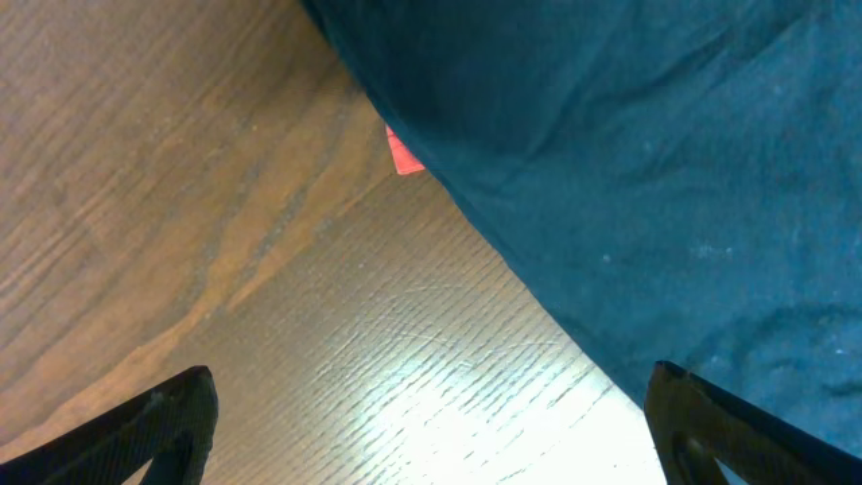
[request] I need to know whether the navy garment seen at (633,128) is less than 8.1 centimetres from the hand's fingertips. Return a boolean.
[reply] false
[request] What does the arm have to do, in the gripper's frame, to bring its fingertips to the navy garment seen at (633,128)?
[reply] right by 9.5 centimetres, up by 3.5 centimetres, forward by 13.4 centimetres
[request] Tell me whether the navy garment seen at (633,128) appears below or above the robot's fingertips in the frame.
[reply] above
